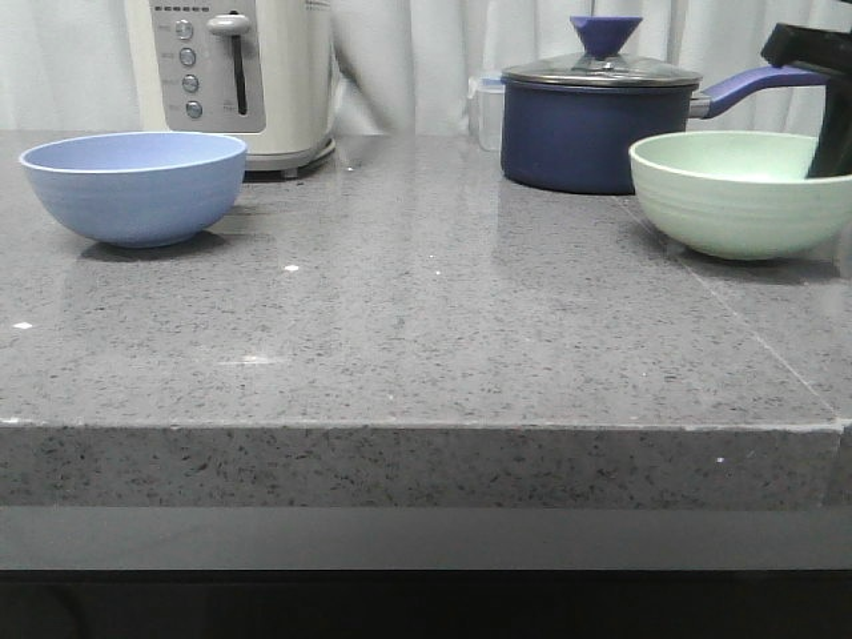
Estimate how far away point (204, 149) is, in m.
0.483
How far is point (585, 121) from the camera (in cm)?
52.2
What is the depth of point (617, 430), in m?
0.244
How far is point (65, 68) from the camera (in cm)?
80.0
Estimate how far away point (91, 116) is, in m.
0.826
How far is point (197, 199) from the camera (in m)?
0.394
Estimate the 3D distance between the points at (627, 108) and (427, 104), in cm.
34.7
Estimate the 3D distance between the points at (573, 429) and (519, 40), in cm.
66.3
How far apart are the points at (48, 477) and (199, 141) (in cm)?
30.1
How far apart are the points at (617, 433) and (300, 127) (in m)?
0.435
